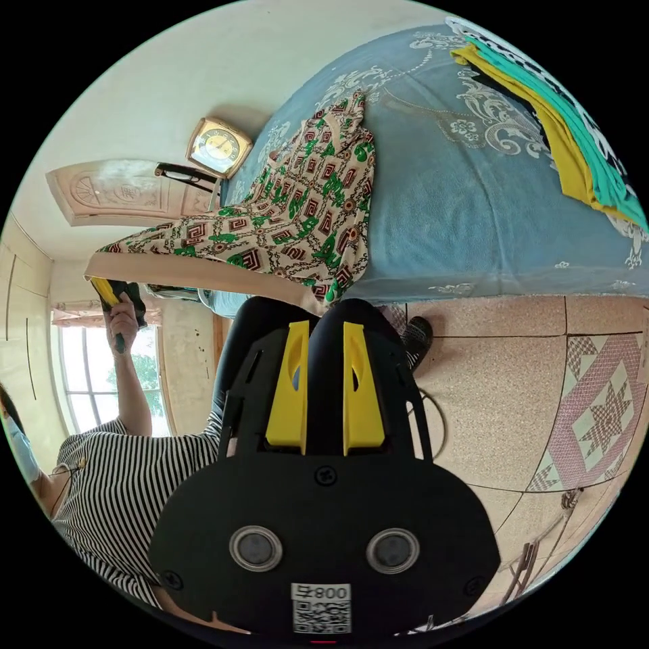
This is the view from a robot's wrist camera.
> How far do you reckon the surface at [438, 261] is from the surface at [193, 402]?
3.45 metres.
> What's the z-distance of the surface at [194, 364] from the camera?
2.59 metres.
> How far is the surface at [158, 337] away from the surface at [194, 364]?
0.71 metres.
> Looking at this photo, would you say the surface at [158, 337] is nearer to the camera than the surface at [220, 310]? Write 1 for yes and 0 for no.
0
> Could you estimate how far the surface at [193, 402] is from the camera?
2.51 metres.
